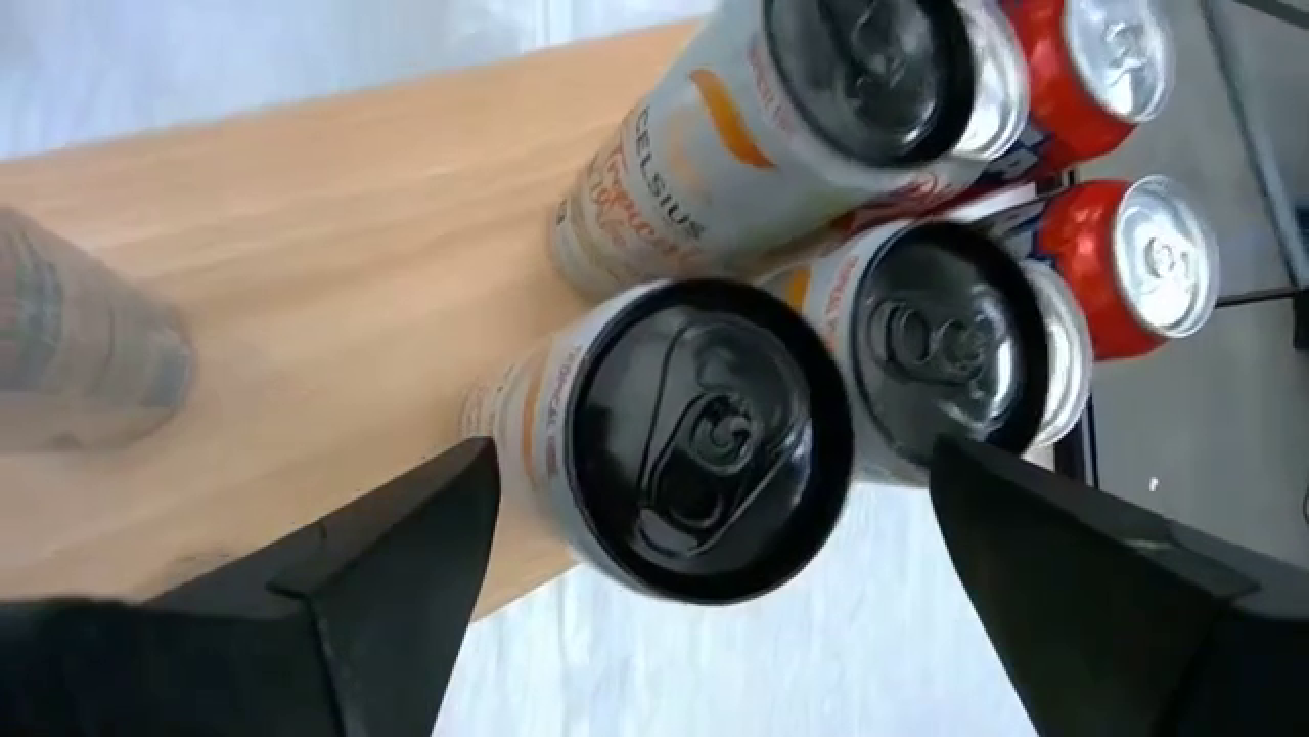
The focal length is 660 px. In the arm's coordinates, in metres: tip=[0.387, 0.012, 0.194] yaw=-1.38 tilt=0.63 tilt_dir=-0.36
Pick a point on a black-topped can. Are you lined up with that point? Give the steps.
Black-topped can: pixel (696, 435)
Where the gripper would land if lowered vertically: (709, 473)
Gap right in the picture ~ -0.003 m
Gap up in the picture ~ 0.007 m
Picture right, in the arm's axes = (cos(yaw), sin(yaw)) = (cos(-1.38), sin(-1.38)) = (0.190, -0.982)
Picture up, in the arm's axes = (-sin(yaw), cos(yaw)) = (0.982, 0.190)
Move = gap right * picture right + gap up * picture up = -0.003 * (0.190, -0.982) + 0.007 * (0.982, 0.190) = (0.006, 0.004) m
Target = tip + move = (0.387, 0.012) + (0.006, 0.004) = (0.393, 0.016) m
Distance to move = sqrt(0.006**2 + 0.004**2) = 0.007 m
Lined up (within 0.02 m)? 0.007 < 0.02, so yes
